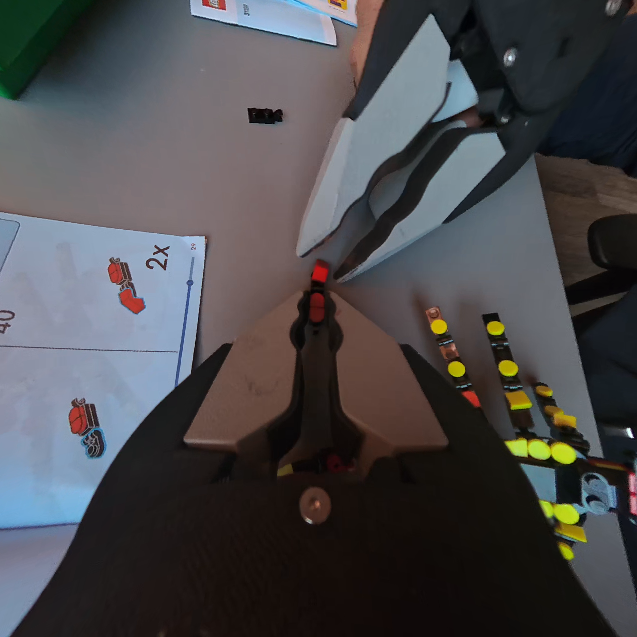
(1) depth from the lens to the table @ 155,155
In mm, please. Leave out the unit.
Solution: 152
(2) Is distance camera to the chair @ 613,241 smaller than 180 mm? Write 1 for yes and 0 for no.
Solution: 0
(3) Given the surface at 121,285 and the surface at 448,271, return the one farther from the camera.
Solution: surface at 448,271
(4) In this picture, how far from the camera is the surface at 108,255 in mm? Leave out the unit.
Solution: 133
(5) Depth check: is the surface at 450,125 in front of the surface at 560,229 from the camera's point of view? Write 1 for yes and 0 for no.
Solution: 1
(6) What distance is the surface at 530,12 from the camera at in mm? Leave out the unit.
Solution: 97
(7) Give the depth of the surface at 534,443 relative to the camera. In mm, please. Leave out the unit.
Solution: 115
